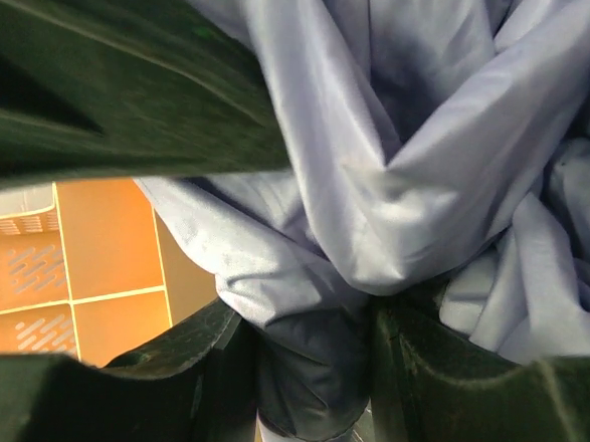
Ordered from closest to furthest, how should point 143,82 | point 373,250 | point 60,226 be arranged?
point 143,82 < point 373,250 < point 60,226

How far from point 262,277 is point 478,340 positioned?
0.048 m

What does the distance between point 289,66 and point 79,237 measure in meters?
0.266

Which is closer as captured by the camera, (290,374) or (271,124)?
(271,124)

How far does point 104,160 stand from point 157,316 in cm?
25.6

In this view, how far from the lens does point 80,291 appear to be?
28.6 cm

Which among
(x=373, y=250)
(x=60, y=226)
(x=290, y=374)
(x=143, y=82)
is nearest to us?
(x=143, y=82)

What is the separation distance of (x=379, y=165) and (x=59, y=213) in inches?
10.73

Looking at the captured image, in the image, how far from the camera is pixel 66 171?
0.242ft

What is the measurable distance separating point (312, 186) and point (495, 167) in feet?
0.119

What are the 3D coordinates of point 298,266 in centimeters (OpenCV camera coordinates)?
(0.1, 1.0, 9.4)

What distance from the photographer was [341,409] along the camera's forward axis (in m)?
0.106

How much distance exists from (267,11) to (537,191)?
6.9cm

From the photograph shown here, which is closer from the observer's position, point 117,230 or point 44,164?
point 44,164

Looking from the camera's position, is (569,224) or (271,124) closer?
(271,124)

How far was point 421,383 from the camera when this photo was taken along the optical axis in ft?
0.206

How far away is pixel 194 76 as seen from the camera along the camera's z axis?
6.1 centimetres

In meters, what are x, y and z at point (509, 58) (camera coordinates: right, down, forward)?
(0.038, -0.029, 0.075)

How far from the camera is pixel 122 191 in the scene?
308mm

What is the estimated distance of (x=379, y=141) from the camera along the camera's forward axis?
7.1 centimetres

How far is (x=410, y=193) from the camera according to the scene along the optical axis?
7.5 centimetres

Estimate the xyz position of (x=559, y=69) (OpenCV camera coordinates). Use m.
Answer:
(0.048, -0.028, 0.076)

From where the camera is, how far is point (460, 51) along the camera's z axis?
0.254 feet
